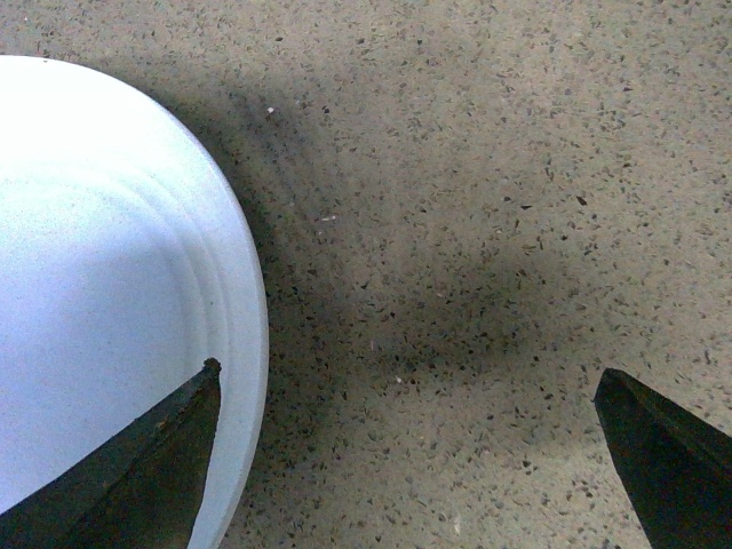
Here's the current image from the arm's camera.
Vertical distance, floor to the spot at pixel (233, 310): 0.9 inches
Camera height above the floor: 6.5 inches
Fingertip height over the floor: 2.4 inches
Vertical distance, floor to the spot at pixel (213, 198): 0.9 inches
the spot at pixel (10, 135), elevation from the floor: 0.7 inches
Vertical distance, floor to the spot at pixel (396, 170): 0.0 inches
